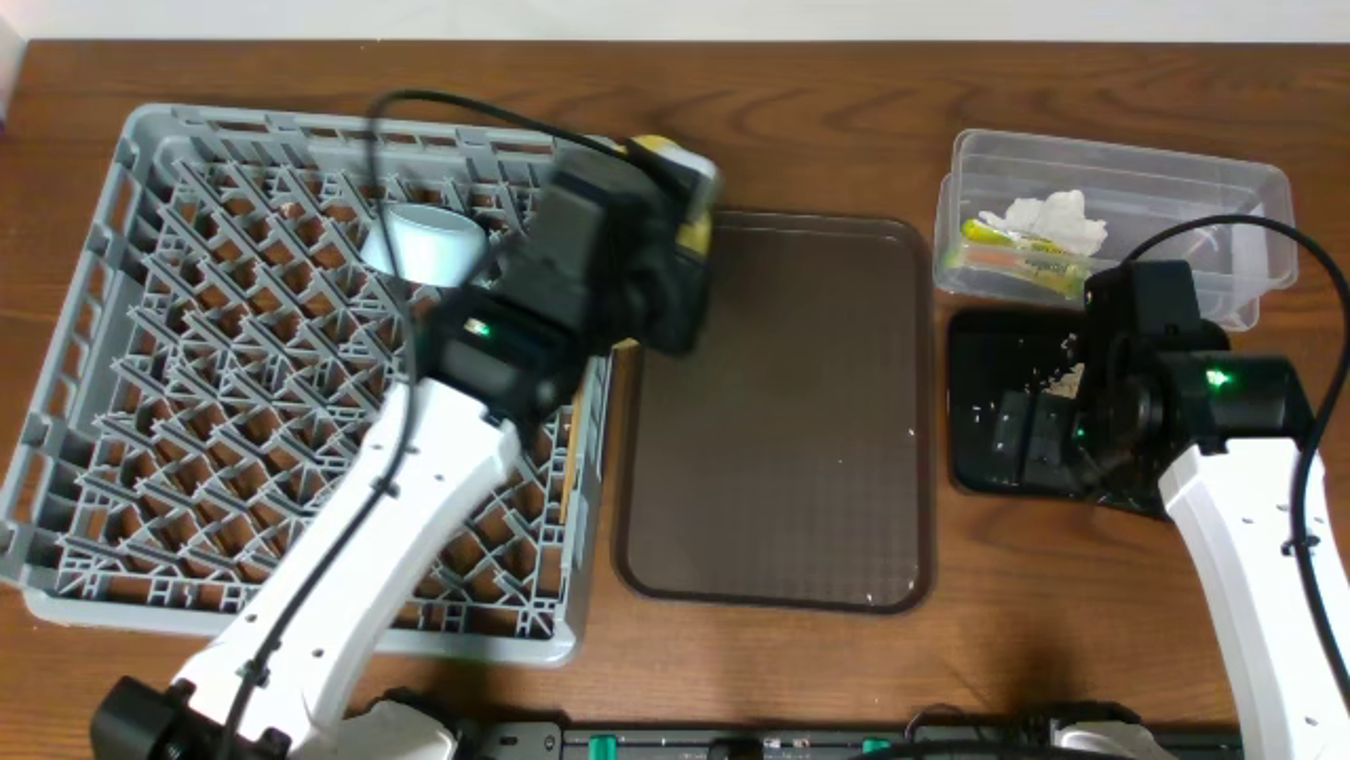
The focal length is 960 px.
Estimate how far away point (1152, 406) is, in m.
0.505
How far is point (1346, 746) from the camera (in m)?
0.406
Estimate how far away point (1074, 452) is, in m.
0.652
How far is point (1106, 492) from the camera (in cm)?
66.5
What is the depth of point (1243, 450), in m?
0.477
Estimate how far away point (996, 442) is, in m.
0.700
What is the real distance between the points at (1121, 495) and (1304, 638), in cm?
23.8
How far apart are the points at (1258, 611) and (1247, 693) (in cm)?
4.1
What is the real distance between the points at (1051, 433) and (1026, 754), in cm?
23.4
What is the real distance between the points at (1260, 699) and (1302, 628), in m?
0.038
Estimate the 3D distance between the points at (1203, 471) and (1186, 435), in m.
0.019
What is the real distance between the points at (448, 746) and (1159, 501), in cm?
52.0
